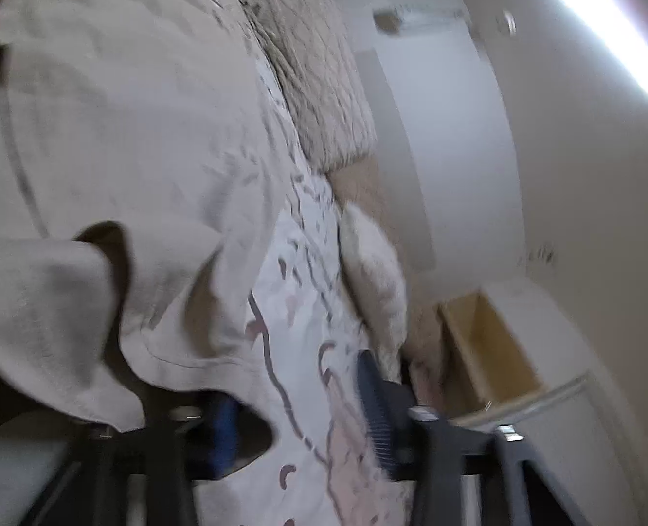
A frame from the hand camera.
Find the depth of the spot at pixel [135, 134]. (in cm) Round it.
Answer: 14
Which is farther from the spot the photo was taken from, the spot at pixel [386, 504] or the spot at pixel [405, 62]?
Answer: spot at pixel [405, 62]
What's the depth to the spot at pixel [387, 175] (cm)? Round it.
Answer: 135
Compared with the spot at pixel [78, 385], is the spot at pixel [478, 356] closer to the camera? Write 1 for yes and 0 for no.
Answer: 0
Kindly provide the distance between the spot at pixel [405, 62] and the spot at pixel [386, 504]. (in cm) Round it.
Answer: 157
